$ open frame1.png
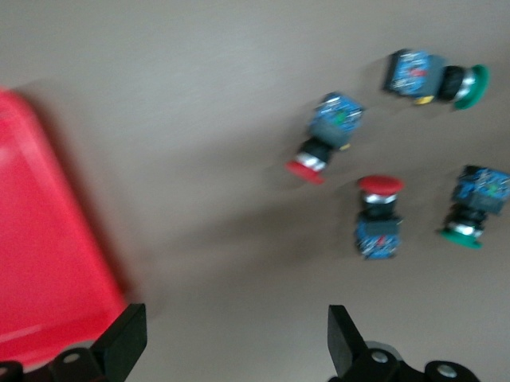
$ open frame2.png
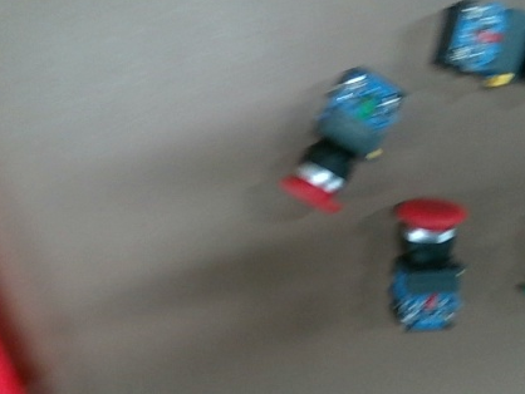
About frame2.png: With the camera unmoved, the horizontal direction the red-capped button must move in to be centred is left.
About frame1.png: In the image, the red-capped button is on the right.
